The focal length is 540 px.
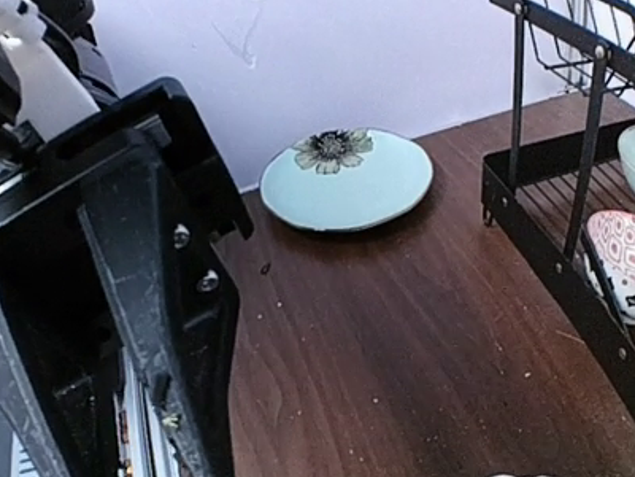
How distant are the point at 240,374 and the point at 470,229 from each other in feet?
0.894

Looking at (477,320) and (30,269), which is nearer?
(30,269)

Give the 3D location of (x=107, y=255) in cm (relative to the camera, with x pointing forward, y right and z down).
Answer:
(11.6, -4.8, 0.4)

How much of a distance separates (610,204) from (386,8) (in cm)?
36.0

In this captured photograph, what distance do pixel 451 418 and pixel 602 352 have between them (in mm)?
129

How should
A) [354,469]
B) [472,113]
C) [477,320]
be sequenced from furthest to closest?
[472,113] > [477,320] > [354,469]

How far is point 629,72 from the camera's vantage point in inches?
10.67

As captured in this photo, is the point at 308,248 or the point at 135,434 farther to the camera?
the point at 308,248

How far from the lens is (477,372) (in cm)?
41.5

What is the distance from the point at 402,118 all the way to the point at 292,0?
23.2 cm

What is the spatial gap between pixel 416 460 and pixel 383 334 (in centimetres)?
12.2

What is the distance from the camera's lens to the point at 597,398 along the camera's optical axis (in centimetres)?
37.6

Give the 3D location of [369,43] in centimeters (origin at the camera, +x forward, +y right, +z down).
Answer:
(66.5, 6.9, -25.0)

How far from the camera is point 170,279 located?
0.386ft

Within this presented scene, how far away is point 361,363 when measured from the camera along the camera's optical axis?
17.35 inches

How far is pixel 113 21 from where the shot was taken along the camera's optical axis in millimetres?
552

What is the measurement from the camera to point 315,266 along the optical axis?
21.16 inches

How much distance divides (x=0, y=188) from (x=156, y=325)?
6.9 cm

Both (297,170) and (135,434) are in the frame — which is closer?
(135,434)

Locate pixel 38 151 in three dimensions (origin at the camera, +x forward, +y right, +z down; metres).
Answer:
(0.140, -0.080, -0.025)

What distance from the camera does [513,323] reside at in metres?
0.446

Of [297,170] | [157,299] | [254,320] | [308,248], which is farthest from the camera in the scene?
[297,170]

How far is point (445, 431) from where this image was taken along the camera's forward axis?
0.381 meters
